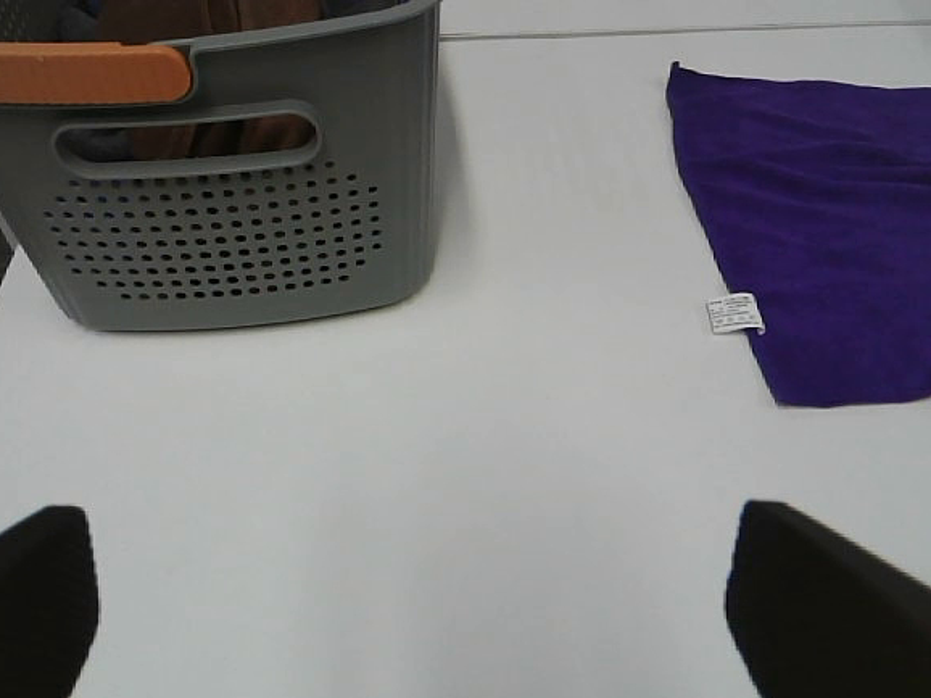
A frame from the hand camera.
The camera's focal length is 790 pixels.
Prompt: How far is the orange handle located at 49,68 in front of your fingers, counting only the direction they point, in centimetres? A rough figure will do. Write numbers in words.
Response: twenty-five centimetres

Prompt: left or right for the orange handle located at 49,68
Response: left

